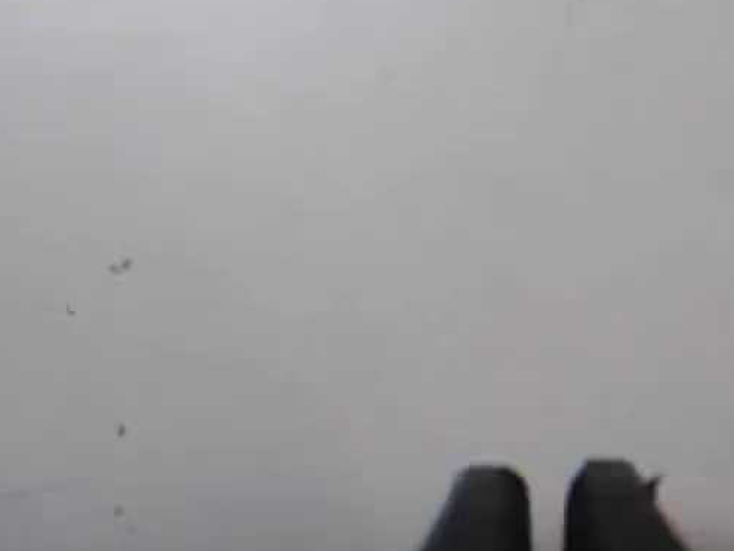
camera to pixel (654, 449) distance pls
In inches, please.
About 7.2 in.
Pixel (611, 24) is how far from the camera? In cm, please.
About 17.6 cm.
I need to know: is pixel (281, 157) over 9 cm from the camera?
Yes.
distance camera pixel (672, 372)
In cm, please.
About 18.1 cm.
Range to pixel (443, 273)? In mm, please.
About 180 mm.
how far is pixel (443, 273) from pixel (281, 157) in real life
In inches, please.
About 1.0 in.
